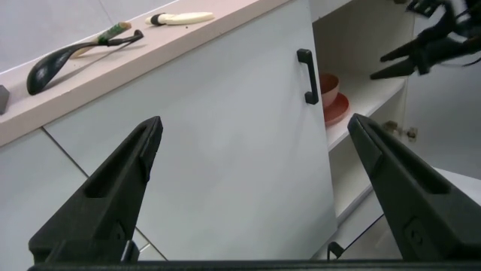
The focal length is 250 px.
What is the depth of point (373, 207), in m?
0.863
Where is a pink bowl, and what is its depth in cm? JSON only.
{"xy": [329, 80], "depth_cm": 70.9}
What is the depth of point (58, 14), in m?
0.684
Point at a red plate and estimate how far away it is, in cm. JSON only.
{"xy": [336, 111], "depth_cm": 66.5}
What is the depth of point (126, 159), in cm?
9.9
